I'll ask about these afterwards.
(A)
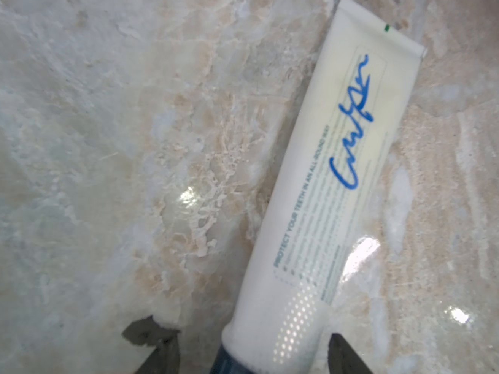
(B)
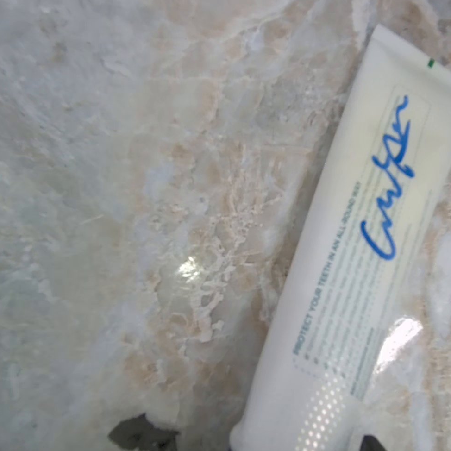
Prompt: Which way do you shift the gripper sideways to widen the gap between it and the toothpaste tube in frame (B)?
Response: left

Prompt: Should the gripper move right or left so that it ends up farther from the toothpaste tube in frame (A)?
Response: left

